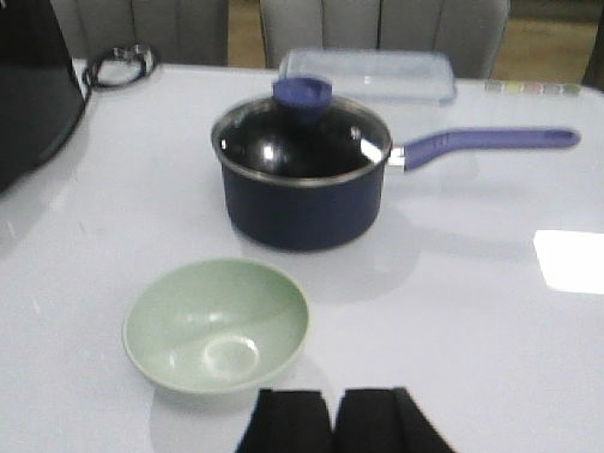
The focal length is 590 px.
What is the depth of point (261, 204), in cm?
54.2
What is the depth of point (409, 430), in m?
0.097
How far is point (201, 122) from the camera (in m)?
0.758
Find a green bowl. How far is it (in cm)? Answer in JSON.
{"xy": [221, 324], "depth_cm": 51.0}
